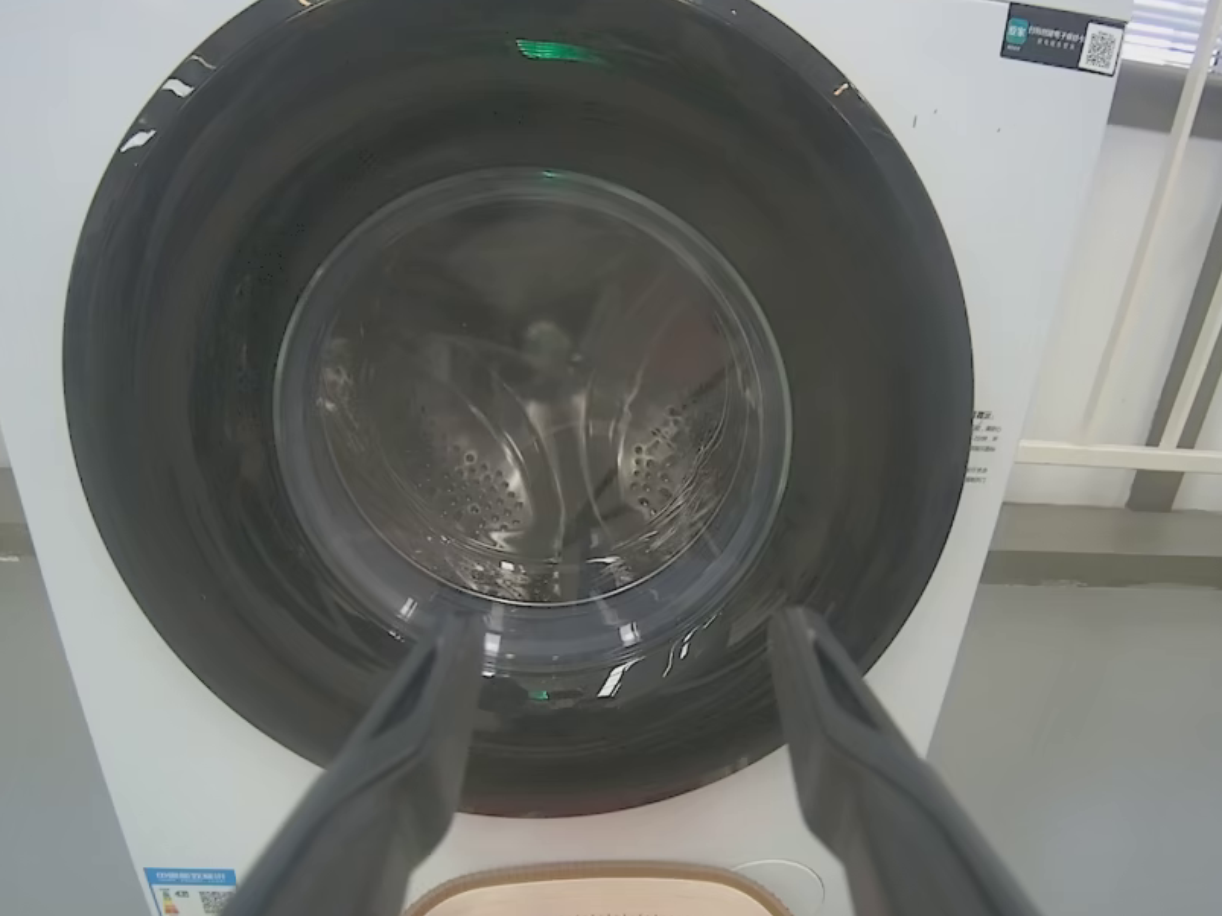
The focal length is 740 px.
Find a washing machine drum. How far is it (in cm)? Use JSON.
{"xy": [521, 333], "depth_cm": 45.0}
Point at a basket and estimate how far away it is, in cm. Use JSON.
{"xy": [690, 912], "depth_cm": 58.9}
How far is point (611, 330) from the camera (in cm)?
44.7
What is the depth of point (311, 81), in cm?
32.4
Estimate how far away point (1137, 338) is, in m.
1.52
